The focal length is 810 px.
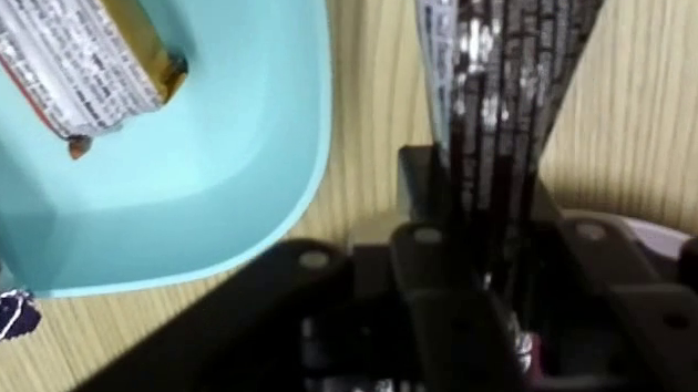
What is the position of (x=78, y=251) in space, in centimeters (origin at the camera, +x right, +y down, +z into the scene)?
(-10.2, 2.1, 30.5)

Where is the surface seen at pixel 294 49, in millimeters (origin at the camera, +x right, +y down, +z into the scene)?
(-17, -46, 251)

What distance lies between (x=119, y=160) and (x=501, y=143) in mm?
192

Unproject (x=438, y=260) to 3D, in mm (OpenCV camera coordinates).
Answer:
(13, 10, 124)

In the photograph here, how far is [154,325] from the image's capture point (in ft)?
1.124

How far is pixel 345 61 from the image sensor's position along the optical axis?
27.2 centimetres

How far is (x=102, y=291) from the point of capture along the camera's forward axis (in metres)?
0.298

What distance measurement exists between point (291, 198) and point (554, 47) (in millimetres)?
165

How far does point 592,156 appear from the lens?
30.2cm

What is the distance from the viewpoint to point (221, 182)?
297mm

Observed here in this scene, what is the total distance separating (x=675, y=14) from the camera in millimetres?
269

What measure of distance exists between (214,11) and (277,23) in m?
0.021

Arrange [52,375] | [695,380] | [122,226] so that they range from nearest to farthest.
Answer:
[695,380], [122,226], [52,375]

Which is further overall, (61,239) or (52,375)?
(52,375)

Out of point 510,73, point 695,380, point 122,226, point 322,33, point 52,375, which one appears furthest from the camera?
point 52,375

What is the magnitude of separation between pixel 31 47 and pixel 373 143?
0.123 m

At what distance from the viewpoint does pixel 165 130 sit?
28.3cm

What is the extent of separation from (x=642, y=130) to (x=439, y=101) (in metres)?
0.191

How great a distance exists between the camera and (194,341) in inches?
4.13

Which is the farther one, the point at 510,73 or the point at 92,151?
the point at 92,151

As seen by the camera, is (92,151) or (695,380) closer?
(695,380)

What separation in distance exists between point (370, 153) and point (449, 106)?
0.169 m

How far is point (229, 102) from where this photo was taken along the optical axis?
0.278m
